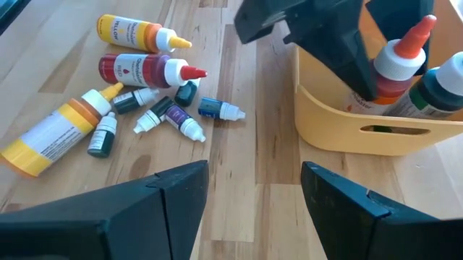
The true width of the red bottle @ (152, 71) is 3.3 cm.
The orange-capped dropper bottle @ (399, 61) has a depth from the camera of 15.3 cm.
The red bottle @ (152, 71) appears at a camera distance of 23.5 cm.
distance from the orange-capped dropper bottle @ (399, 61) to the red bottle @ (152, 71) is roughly 20.8 cm
